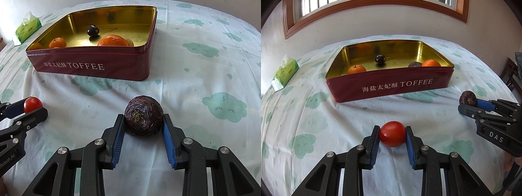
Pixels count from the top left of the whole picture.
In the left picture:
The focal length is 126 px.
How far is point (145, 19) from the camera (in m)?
0.260
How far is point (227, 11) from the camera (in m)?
0.477
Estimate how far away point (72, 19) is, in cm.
26.8
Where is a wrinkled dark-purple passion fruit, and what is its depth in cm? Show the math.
Position in the image: (143, 118)
Opposite edges: (144, 95), (144, 136)
Size in pixels = 136 − 95 = 41 px
Physical size ≈ 3.7 cm
Depth = focal length × physical size / size in pixels = 126 × 3.7 / 41 = 11.4 cm
